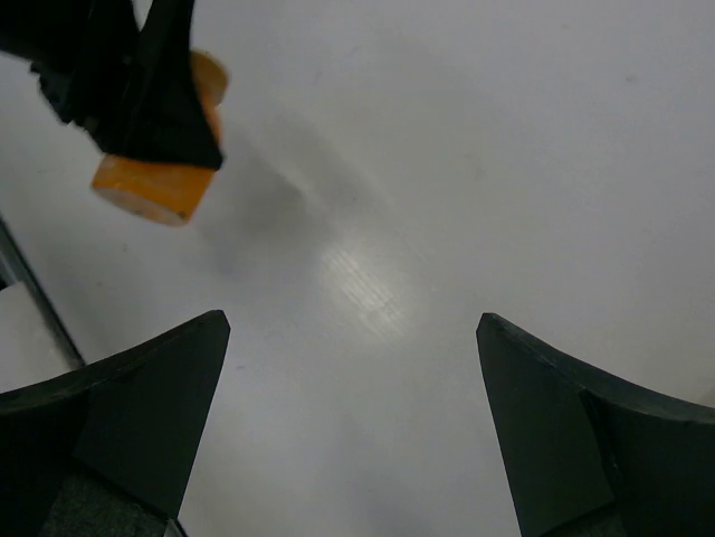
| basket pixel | Not in view |
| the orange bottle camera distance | 27.4 centimetres |
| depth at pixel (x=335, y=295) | 38.1 centimetres |
